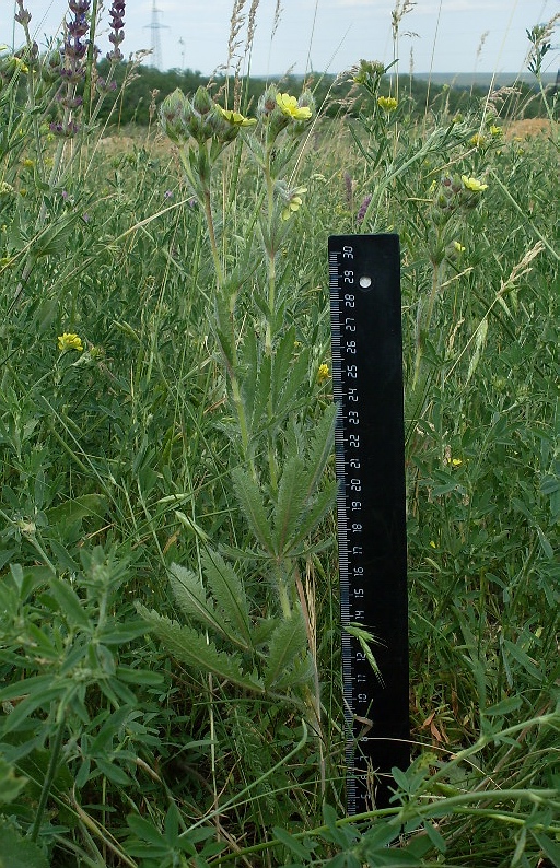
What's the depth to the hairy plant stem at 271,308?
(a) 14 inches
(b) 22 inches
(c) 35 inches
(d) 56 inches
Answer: b
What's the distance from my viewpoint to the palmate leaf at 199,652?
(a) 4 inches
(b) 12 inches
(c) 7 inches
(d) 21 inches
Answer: d
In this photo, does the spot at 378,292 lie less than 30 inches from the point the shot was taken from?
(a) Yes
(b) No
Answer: a
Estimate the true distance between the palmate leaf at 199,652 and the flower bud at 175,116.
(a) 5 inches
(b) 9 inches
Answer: b
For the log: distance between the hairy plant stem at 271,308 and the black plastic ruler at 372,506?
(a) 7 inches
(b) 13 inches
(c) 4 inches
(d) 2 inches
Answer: c
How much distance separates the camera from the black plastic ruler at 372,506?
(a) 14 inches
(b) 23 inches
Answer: b
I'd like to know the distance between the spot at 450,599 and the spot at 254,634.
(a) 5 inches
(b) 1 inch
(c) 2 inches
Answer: a
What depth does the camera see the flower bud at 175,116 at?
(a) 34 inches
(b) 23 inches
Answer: b
